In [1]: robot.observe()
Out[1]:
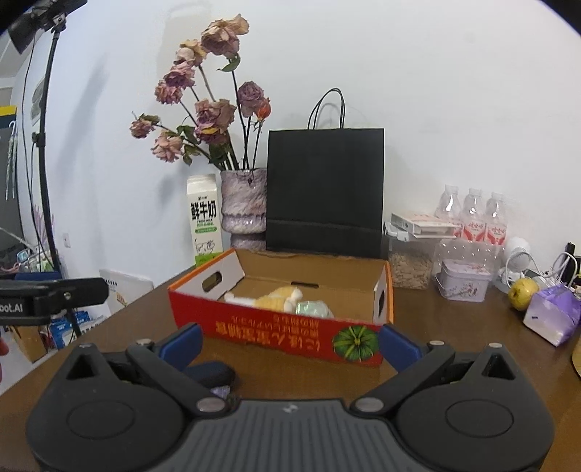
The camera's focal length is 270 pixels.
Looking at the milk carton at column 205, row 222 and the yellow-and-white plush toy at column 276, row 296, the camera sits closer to the yellow-and-white plush toy.
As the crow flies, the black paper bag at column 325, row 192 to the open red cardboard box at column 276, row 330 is 31.3 centimetres.
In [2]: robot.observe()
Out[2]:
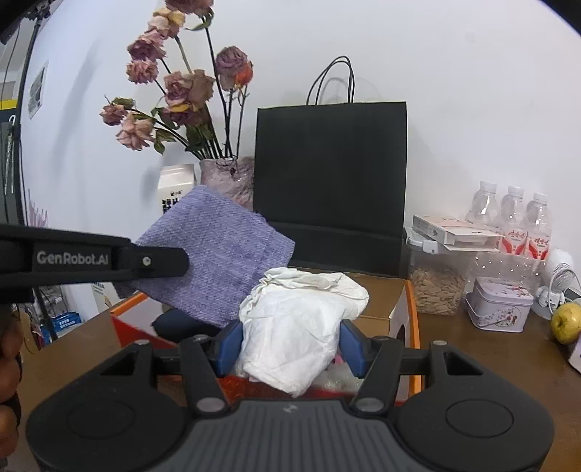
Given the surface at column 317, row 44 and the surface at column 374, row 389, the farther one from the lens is the surface at column 317, row 44.
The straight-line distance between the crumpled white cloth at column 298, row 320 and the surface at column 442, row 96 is 49.1 centimetres.
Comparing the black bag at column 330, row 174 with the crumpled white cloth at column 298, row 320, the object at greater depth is the black bag.
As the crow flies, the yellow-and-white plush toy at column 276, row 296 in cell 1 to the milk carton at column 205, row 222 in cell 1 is 30.6 centimetres.
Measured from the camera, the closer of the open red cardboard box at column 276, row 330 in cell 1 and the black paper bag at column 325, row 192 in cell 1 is the open red cardboard box.
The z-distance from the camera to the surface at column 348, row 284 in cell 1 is 53.7 centimetres.
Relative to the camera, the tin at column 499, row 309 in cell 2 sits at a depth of 32.4 centimetres.
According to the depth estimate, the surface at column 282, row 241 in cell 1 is 60.6 centimetres from the camera.
